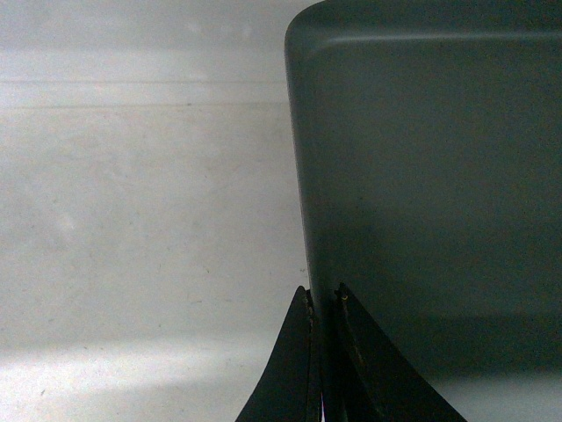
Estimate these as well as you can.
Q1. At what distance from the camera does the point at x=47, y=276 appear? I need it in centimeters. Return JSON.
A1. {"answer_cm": 21.1}

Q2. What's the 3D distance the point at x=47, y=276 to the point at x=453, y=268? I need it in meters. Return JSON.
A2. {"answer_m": 0.220}

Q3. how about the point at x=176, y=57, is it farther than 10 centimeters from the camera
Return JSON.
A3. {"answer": true}

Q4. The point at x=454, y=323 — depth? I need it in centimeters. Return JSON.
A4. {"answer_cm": 10.3}

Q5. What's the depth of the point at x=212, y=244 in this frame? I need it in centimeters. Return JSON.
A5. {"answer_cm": 23.0}

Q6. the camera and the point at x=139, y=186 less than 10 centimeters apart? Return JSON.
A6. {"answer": false}

